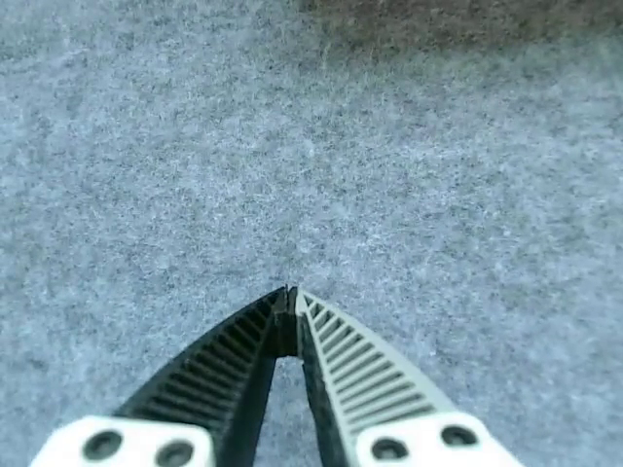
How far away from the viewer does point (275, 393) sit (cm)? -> 13.7 centimetres.
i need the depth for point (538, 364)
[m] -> 0.130 metres.
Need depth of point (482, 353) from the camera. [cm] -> 13.2 centimetres.
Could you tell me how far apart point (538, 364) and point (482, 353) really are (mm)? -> 16 millimetres.
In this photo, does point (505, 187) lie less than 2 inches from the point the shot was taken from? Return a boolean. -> False
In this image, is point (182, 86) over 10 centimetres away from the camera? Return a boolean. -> True
